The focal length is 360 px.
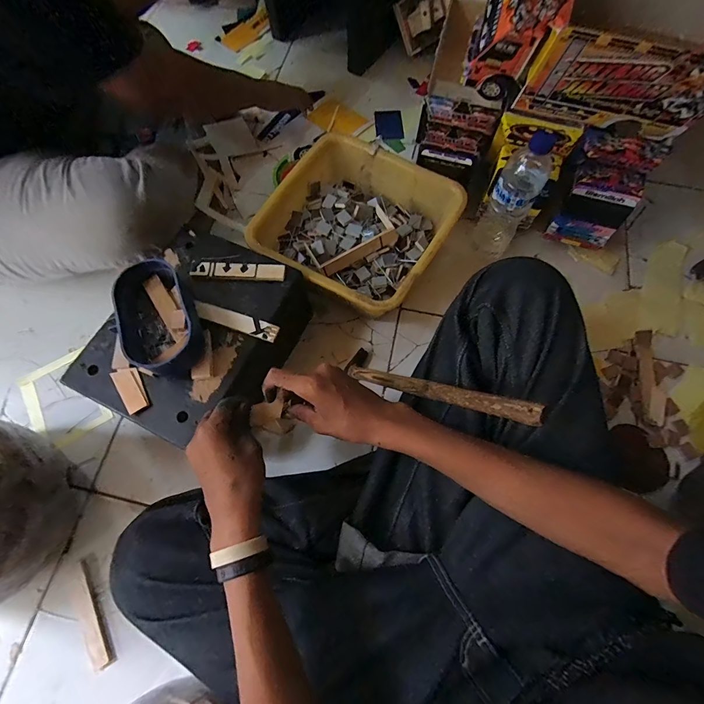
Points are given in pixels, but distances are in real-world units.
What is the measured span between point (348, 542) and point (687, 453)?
0.54 metres

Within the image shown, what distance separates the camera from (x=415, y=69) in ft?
2.77

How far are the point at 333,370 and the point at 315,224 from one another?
1.031ft

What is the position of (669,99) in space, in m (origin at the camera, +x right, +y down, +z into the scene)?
(0.436, -0.346, 0.491)

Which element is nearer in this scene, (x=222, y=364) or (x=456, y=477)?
(x=456, y=477)

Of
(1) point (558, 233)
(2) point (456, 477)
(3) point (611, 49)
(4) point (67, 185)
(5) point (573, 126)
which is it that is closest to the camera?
(2) point (456, 477)

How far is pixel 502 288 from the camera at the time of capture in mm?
375

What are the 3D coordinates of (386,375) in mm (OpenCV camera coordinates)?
(47, 32, 494)

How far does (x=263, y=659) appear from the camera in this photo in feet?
0.92

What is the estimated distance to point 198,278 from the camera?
0.50 meters

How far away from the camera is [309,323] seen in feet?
2.08

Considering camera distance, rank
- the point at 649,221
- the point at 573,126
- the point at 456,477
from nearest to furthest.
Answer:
the point at 456,477
the point at 573,126
the point at 649,221

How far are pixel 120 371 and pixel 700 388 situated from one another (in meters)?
0.87

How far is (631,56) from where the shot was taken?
1.440ft

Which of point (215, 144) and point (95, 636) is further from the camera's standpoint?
point (215, 144)

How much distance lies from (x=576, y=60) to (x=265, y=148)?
1.889 ft

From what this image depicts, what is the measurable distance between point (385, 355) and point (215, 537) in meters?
0.37

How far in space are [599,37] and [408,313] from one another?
1.376ft

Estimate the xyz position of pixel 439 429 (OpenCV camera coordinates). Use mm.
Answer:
(92, 82, 376)

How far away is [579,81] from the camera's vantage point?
1.607 feet

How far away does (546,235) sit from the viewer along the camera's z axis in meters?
0.66

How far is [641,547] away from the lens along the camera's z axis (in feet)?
0.97

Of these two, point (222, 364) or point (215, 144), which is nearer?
point (222, 364)
